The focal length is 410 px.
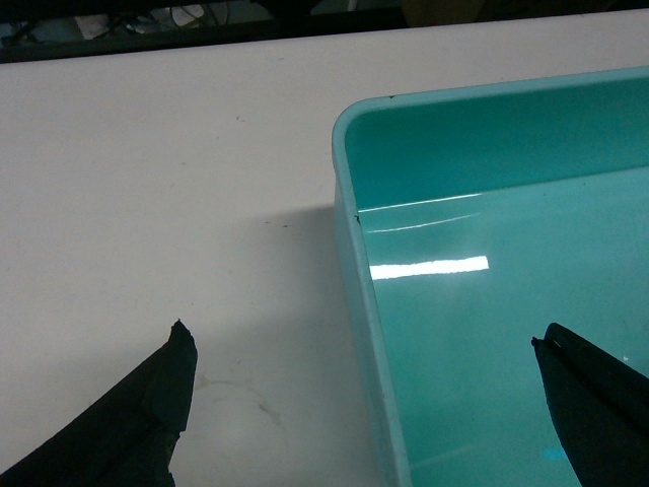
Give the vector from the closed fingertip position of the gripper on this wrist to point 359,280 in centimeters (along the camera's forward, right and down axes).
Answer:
(2.2, -0.1, -1.5)

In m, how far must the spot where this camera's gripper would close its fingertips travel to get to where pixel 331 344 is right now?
0.118

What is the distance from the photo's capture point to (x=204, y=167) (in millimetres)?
232

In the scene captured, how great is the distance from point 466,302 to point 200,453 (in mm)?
156

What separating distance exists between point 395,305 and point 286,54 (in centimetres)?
16.9

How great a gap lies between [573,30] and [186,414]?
1.085ft

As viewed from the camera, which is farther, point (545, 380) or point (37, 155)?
point (37, 155)

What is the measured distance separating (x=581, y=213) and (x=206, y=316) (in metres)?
0.225

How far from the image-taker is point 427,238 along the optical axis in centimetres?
22.9

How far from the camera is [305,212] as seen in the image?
230 mm

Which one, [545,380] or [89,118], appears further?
[89,118]

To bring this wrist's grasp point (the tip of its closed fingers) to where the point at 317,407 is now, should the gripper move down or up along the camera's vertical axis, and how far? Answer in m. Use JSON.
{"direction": "down", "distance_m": 0.055}

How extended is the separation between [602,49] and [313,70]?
0.652 feet

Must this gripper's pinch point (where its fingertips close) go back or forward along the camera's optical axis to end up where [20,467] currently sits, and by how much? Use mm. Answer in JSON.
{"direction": "back", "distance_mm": 38}

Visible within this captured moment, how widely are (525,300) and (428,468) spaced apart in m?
0.103

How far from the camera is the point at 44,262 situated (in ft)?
0.698

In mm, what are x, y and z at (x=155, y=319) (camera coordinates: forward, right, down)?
(211, -92, 34)

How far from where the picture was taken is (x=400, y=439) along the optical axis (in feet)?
0.365

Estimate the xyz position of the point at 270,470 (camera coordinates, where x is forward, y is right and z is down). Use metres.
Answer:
(0.200, -0.031, 0.106)

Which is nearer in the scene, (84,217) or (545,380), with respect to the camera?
(545,380)

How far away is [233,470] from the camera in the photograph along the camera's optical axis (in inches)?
7.85

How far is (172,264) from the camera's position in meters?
0.218

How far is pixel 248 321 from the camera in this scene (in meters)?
0.215

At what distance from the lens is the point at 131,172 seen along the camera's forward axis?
228 mm

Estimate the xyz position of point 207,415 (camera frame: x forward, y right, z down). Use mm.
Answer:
(204, -63, 81)
